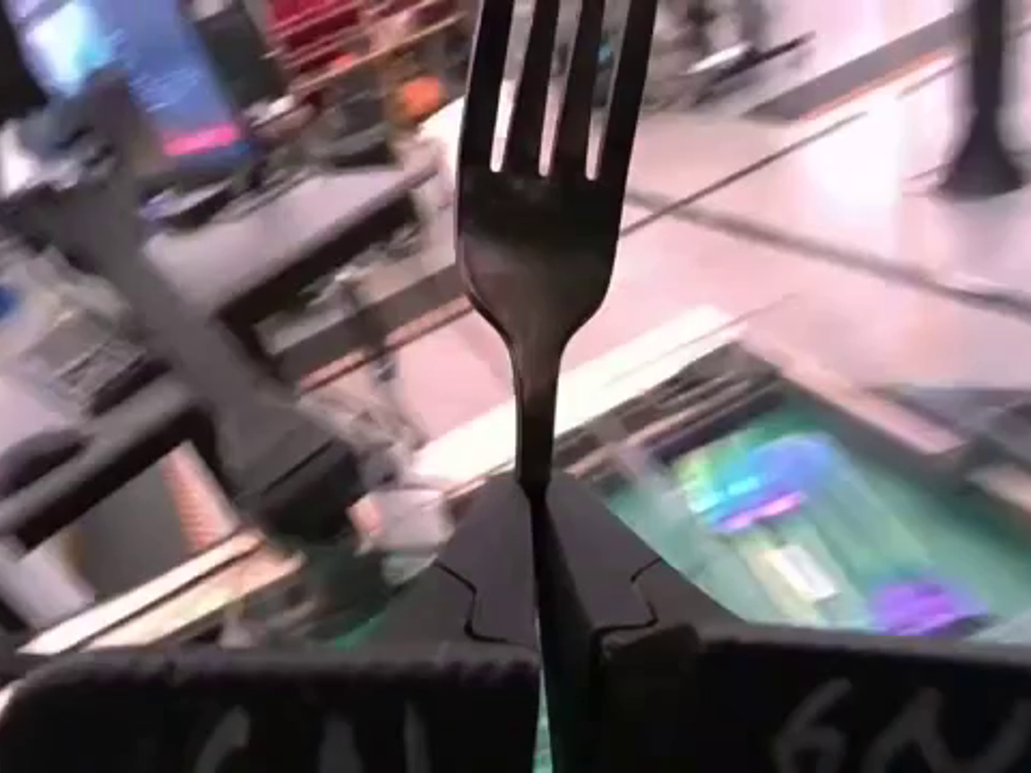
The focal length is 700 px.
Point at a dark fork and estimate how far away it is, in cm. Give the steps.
Position in the image: (535, 217)
Endpoints: (458, 231), (612, 257)
Apparent size = sqrt((612 - 458)**2 + (257 - 231)**2) = 156 px
Physical size ~ 2.4 cm
Distance from the camera = focal length * physical size / apparent size = 700 * 2.4 / 156 = 10.8 cm
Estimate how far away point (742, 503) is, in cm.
47.2
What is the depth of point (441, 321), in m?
2.87
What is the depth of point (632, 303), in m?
2.51
